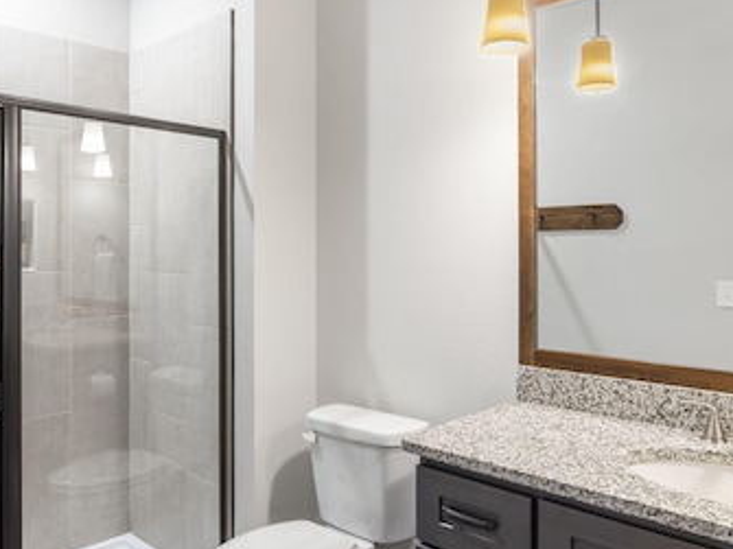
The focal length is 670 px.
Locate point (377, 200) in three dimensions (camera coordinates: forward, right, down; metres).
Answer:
(2.33, 0.03, -0.26)

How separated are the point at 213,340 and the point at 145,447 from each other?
49cm

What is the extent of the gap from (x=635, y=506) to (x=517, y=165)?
1034mm

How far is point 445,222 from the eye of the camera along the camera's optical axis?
2.15m

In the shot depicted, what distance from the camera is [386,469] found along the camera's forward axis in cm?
206

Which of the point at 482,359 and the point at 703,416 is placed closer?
the point at 703,416

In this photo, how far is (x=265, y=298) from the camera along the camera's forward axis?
2.40 m

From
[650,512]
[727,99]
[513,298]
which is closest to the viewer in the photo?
[650,512]

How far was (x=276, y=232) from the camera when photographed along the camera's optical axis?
95.4 inches

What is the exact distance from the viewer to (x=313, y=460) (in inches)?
87.6

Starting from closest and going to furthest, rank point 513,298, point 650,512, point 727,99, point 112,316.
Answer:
point 650,512 < point 727,99 < point 513,298 < point 112,316

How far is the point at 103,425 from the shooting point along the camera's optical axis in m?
2.41

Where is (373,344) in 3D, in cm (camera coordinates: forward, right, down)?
(237, 2, 24)

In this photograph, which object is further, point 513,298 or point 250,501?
point 250,501

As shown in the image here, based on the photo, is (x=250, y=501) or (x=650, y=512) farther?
(x=250, y=501)

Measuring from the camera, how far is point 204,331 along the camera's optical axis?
2.46m

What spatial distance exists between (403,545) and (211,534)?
72 cm

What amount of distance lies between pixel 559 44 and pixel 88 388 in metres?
1.89

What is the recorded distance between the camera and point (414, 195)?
7.30ft

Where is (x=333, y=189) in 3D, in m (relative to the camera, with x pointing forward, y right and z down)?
(2.47, -0.12, -0.32)

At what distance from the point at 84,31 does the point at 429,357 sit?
200 cm

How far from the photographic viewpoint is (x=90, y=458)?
2400 mm

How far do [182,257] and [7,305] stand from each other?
2.13 feet
